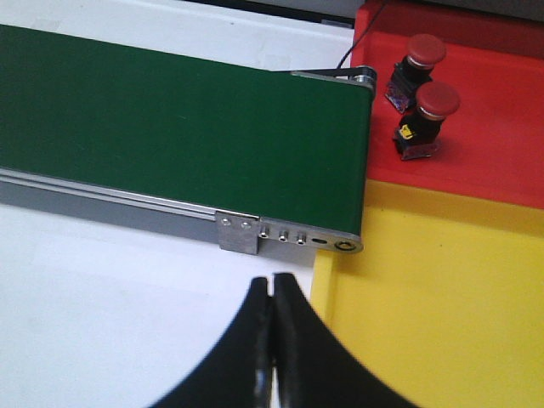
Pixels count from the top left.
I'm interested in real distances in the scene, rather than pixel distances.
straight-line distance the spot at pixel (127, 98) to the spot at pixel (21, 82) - 9.4 cm
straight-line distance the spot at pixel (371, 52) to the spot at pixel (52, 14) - 38.8 cm
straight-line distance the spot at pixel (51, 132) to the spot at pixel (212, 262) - 17.0 cm
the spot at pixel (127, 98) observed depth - 36.4 cm
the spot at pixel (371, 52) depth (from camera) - 50.7 cm
